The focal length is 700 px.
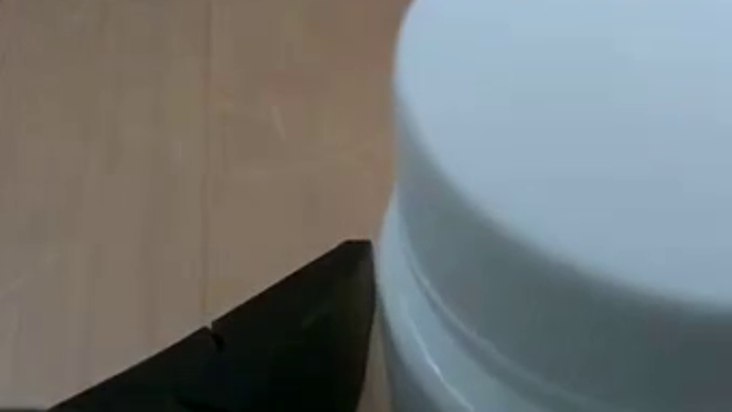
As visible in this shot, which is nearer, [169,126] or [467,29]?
[467,29]

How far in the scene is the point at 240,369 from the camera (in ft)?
0.225

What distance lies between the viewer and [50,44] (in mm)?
168

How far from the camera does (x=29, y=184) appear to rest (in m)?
0.141

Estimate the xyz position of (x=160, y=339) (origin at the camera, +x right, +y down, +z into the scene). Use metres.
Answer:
(-0.032, 0.021, 0.118)

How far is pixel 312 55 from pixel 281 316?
0.303 feet

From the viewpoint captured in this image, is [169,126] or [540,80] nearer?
[540,80]

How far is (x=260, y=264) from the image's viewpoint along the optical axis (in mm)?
125

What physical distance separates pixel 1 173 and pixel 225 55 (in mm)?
51

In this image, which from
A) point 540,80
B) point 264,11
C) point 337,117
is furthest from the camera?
point 264,11

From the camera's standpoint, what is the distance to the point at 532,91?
54mm

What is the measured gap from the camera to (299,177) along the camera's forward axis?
0.454 feet

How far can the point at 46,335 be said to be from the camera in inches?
4.76

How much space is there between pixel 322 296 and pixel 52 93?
0.331 feet

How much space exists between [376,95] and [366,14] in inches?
1.13

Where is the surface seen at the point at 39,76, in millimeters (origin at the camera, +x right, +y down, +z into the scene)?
(-72, -29, 162)

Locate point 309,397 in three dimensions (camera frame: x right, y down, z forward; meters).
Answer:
(-0.006, 0.021, 0.080)

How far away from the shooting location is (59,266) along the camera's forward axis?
0.421ft

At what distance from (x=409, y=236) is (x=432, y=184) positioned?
13mm

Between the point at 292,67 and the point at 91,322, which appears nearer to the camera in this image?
the point at 91,322

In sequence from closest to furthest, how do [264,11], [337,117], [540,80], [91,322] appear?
[540,80]
[91,322]
[337,117]
[264,11]

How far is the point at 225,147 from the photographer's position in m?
0.144

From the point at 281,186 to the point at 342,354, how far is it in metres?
0.054
